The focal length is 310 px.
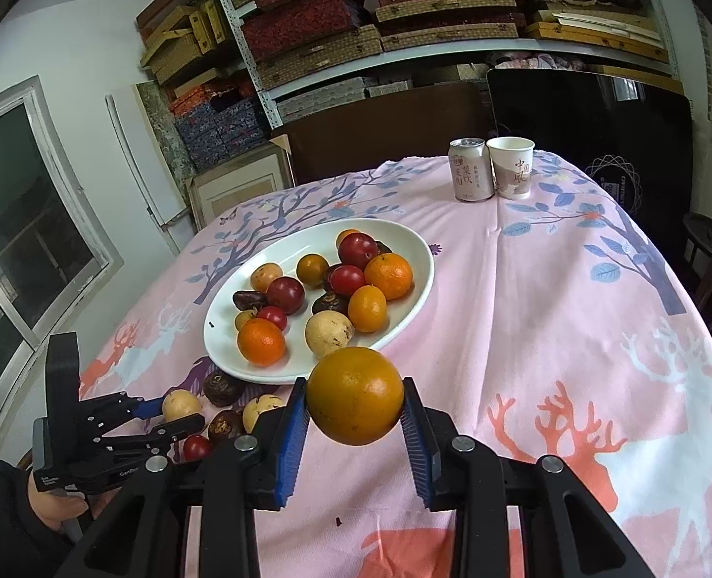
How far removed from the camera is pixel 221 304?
1.143 ft

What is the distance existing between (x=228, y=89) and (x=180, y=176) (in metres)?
0.577

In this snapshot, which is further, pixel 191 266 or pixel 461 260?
pixel 191 266

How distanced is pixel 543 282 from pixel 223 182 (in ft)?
4.859

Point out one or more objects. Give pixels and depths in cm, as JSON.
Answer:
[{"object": "orange", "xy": [355, 395], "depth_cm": 9.6}]

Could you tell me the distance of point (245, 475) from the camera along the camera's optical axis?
62 millimetres

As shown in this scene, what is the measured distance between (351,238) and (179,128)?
1.690 m

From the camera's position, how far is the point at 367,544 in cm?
13.6

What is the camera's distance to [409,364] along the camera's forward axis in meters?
0.245

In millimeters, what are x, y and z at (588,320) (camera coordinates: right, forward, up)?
(198, 204, -23)

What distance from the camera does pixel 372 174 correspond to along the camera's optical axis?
61.9cm

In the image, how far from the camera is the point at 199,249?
61.6 centimetres

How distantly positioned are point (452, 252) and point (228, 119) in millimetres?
1475

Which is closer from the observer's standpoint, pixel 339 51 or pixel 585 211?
pixel 585 211

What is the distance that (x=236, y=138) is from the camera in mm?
1355

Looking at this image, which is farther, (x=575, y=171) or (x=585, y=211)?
(x=575, y=171)

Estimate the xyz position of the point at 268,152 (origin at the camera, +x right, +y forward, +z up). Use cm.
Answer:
(-38.9, 123.7, 62.2)

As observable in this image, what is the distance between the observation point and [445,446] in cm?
7.3
